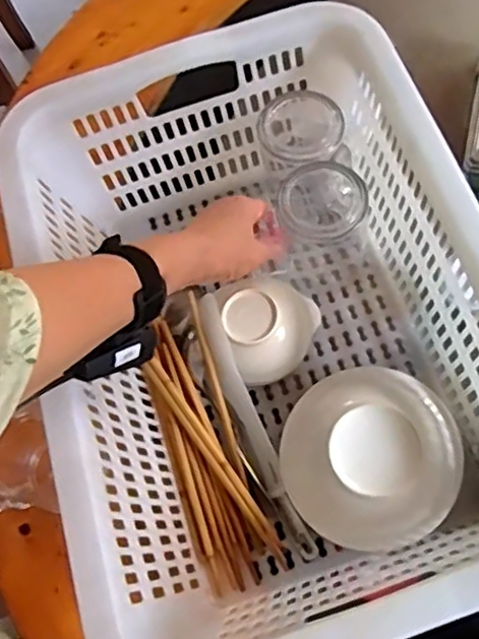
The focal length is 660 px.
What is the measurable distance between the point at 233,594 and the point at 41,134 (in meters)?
0.448

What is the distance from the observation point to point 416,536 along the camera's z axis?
555 mm

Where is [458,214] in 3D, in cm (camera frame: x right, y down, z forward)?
(17.6, -8.4, 52.2)

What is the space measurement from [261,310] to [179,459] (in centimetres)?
16.1

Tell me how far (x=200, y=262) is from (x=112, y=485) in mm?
182

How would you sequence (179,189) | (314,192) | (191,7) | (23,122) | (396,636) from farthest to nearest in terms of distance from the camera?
(191,7) > (179,189) > (314,192) > (23,122) > (396,636)

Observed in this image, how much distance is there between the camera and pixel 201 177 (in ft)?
2.393

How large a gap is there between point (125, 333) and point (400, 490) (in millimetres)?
244

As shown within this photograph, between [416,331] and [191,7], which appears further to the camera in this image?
[191,7]

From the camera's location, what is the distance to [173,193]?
739 millimetres

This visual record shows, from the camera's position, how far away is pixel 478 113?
667mm

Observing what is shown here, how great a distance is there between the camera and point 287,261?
69.4 centimetres

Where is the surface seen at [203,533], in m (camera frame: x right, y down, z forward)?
(-0.031, 0.192, 0.608)

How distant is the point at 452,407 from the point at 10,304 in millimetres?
405

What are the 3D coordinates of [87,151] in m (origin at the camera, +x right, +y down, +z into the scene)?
(-0.149, -0.167, 0.661)

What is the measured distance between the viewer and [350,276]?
686mm

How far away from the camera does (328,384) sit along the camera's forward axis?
0.598 meters

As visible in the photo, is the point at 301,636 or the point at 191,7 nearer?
the point at 301,636

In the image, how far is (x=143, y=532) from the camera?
0.536 metres

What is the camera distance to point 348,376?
60.1cm

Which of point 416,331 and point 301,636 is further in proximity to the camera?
point 416,331

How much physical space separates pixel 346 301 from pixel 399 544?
0.792 ft

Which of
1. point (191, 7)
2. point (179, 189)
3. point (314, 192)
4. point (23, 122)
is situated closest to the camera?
point (23, 122)
